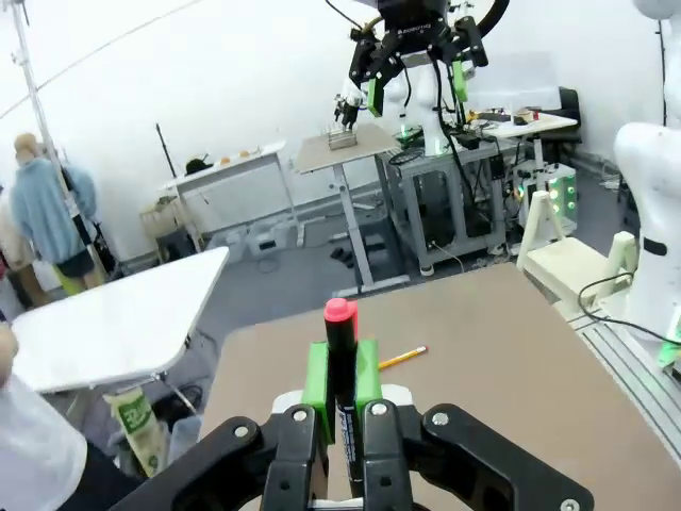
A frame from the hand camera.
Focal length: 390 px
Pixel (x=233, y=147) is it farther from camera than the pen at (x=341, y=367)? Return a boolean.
True
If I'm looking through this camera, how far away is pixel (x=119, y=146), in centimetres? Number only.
350.5
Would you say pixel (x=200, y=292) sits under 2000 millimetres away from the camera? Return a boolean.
True
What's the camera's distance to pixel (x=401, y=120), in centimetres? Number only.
293.0
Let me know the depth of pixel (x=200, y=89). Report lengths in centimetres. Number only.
339.2
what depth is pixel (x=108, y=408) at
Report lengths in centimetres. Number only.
201.2
